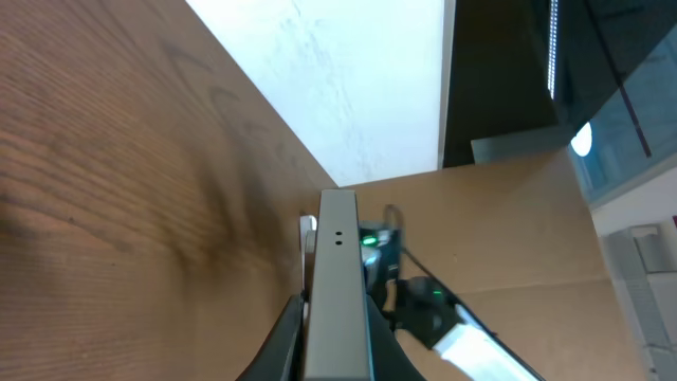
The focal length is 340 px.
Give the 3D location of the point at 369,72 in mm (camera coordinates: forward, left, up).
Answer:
(674, -56, 232)

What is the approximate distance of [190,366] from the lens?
0.379 m

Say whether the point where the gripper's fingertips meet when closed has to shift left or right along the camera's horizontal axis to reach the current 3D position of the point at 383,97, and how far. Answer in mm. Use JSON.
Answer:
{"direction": "right", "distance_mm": 95}

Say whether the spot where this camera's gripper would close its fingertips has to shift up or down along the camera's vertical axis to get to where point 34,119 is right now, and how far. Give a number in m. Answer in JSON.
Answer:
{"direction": "up", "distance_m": 0.087}

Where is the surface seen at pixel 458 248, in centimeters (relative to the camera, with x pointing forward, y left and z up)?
(110.5, -37.8, -18.5)

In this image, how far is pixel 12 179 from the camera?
0.767ft

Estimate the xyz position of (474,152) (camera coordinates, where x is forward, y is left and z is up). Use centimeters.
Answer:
(114.9, -44.7, 12.7)

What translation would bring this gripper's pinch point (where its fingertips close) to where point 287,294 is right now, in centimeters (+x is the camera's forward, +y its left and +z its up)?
(58.7, 10.6, -17.3)

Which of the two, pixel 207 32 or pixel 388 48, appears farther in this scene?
pixel 388 48

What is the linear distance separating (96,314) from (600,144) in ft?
13.500

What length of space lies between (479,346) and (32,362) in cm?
42.1

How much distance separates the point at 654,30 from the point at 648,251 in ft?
10.850

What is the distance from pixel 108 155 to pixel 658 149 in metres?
3.681

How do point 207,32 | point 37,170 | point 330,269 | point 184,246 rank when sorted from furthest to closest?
1. point 207,32
2. point 184,246
3. point 37,170
4. point 330,269

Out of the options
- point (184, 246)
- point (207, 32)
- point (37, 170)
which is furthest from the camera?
point (207, 32)

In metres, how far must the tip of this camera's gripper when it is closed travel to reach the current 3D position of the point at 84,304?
0.275

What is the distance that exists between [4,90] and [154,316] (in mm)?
225

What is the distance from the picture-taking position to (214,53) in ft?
1.746

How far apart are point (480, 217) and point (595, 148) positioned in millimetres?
3091

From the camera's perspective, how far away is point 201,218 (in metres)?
0.438

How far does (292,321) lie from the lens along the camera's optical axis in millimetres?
76

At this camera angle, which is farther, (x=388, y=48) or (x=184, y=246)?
(x=388, y=48)

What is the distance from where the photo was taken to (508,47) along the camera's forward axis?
27.67 inches

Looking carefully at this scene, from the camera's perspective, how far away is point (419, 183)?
3.953 feet

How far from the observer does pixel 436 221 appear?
1.147 metres

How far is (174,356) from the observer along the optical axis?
1.168 feet

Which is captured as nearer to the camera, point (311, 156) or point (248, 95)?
point (248, 95)
